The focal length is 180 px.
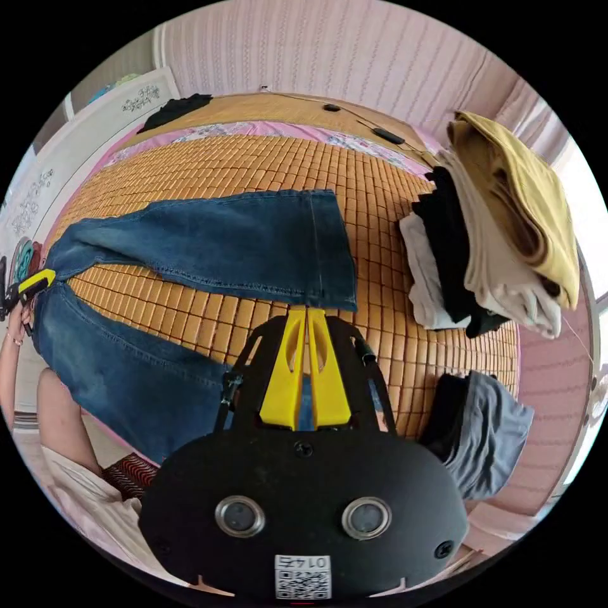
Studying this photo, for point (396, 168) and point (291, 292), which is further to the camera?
point (396, 168)

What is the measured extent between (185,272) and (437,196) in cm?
44.6

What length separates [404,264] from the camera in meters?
0.317

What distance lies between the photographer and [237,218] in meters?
0.292

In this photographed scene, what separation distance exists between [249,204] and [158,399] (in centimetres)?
38.2

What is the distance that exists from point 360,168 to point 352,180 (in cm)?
8.6

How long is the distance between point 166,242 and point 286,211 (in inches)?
9.49

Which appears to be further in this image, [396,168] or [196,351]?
[396,168]

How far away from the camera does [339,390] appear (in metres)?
0.068

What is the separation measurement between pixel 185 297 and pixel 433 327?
410 mm

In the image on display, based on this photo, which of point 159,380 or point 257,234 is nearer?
point 159,380

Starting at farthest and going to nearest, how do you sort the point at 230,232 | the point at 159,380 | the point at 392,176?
1. the point at 392,176
2. the point at 230,232
3. the point at 159,380

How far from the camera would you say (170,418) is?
19.0 centimetres

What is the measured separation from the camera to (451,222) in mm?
195

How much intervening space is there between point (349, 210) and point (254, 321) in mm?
298

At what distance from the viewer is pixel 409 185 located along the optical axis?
16.28 inches

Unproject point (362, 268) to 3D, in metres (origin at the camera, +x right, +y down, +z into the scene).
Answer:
(0.101, -0.073, 0.300)

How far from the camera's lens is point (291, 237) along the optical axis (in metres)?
0.296

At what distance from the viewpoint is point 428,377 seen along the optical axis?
256mm

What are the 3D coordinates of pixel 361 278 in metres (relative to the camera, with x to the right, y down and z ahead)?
(0.097, -0.053, 0.294)

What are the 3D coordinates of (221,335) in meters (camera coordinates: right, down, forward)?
(-0.123, 0.038, 0.243)

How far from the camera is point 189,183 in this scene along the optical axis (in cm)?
33.3

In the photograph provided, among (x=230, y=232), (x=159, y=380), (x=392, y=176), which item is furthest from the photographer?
(x=392, y=176)
